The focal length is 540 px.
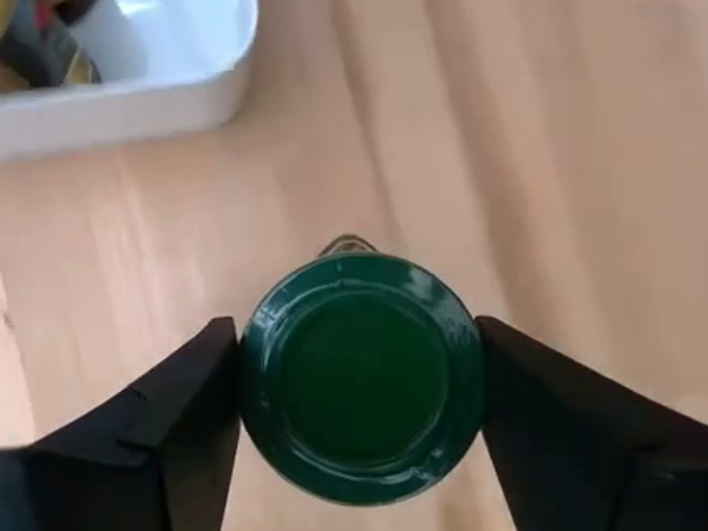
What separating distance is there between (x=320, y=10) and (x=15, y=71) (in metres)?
0.151

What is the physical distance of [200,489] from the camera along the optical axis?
7.4 centimetres

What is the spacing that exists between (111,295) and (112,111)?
0.093 m

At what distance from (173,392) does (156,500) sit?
1.6 centimetres

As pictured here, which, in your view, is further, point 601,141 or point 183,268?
point 601,141

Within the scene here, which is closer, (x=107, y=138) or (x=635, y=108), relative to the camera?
(x=107, y=138)

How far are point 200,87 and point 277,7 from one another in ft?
0.332

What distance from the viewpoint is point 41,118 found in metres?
0.193

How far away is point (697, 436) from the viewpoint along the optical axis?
0.065 meters

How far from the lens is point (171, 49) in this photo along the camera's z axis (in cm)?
25.7

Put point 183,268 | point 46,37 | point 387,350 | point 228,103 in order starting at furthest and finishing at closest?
point 183,268
point 228,103
point 46,37
point 387,350

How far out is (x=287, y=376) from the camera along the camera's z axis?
9.1 centimetres

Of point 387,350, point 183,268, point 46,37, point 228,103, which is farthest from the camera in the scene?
point 183,268

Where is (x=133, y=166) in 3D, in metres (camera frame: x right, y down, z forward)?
(-0.108, -0.048, 0.255)

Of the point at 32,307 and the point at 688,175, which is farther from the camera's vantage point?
the point at 688,175

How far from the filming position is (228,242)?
260mm

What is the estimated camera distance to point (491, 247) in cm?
27.8

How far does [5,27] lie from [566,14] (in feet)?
0.856

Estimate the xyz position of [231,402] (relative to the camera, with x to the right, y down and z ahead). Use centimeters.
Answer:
(-2.0, 2.3, 8.9)

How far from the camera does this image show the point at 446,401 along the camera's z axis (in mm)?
93

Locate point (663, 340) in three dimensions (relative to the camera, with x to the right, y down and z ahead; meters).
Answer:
(0.156, 0.038, 0.289)

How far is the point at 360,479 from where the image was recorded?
92mm
